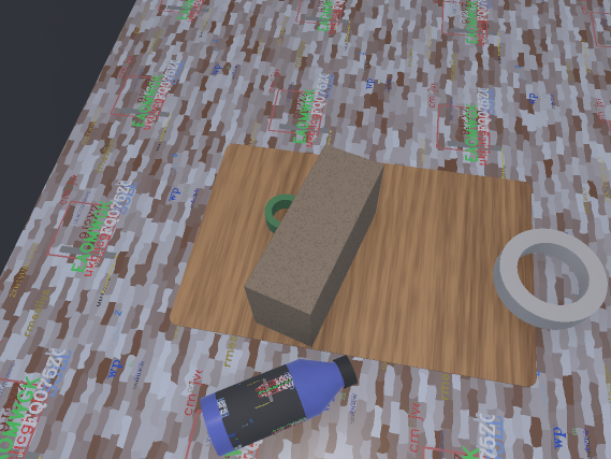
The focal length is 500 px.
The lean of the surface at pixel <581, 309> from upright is 90°.
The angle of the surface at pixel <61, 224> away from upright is 90°.
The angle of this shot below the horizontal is 59°.
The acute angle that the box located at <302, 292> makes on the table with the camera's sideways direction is 65°.
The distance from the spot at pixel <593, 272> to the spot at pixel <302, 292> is 32.8 cm.
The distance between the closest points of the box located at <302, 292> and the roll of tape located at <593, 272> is 15.1 cm.
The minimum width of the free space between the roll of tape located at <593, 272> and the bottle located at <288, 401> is 19.2 cm.
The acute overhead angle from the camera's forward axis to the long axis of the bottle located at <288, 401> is 71°.
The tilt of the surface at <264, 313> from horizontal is 90°.
